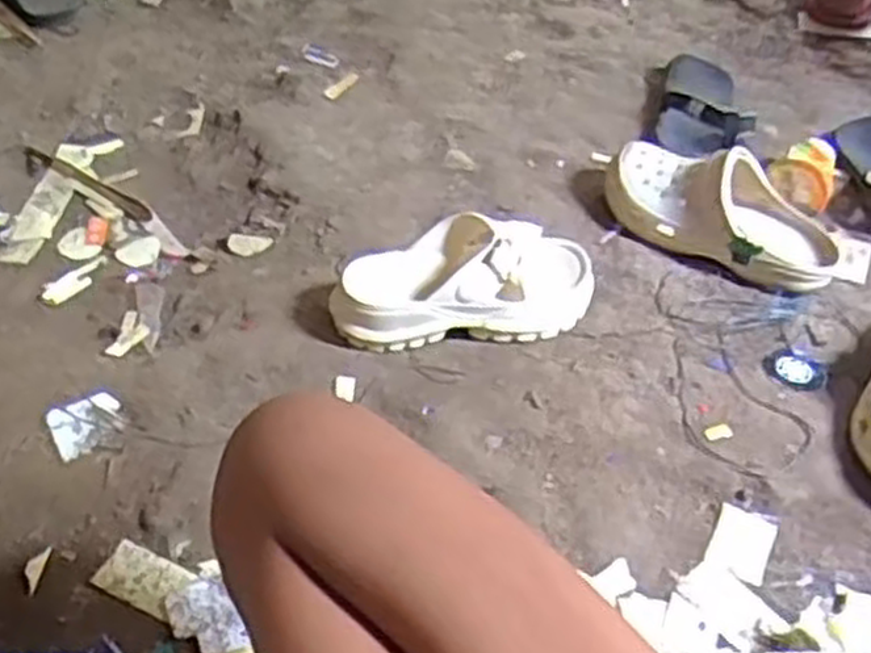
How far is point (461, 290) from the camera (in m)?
0.88
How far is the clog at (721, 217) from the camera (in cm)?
100.5
